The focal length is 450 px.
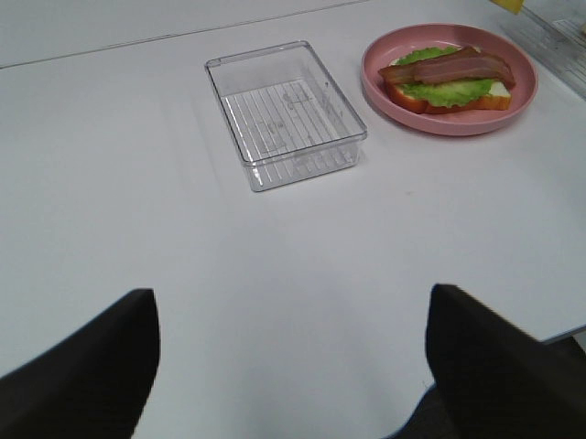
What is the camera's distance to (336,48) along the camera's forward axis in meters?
0.646

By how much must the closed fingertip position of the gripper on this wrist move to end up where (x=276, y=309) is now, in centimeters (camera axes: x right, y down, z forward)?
(-1.3, 6.2, 26.4)

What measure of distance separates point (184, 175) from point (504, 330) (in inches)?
17.01

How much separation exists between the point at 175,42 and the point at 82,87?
14.9cm

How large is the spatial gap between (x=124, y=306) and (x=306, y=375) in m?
0.274

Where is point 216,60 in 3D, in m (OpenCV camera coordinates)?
(-0.091, -0.168, 0.548)

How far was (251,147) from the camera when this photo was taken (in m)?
0.517

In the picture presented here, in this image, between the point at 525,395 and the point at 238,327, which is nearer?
the point at 525,395

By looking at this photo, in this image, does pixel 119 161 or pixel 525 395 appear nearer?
pixel 525 395

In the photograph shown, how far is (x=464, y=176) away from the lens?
1.579ft

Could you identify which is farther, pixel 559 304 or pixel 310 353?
pixel 559 304

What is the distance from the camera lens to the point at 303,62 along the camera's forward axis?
0.576 m

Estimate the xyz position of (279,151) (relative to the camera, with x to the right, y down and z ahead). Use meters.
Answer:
(-0.013, -0.055, 0.513)

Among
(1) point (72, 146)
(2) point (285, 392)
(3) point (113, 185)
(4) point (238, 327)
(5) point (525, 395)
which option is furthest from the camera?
(1) point (72, 146)

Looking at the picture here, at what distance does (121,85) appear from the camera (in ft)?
1.956

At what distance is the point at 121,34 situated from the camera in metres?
0.679

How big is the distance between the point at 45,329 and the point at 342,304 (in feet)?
0.815

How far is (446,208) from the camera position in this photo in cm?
45.4

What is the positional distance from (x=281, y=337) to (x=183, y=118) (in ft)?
1.001

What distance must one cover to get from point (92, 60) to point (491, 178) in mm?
541

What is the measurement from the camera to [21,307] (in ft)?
1.281

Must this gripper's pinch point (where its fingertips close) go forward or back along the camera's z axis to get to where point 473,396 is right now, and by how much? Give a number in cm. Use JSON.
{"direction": "back", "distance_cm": 2.5}

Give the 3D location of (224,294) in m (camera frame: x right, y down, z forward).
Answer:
(-0.058, 0.084, 0.395)

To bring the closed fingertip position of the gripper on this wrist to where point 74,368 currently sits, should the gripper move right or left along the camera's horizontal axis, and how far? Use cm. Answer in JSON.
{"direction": "left", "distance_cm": 3.8}

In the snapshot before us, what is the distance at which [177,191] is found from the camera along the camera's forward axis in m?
0.475

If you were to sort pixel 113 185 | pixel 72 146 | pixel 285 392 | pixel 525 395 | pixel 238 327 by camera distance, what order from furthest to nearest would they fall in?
pixel 72 146 → pixel 113 185 → pixel 238 327 → pixel 285 392 → pixel 525 395

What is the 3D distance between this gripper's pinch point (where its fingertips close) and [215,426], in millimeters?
251
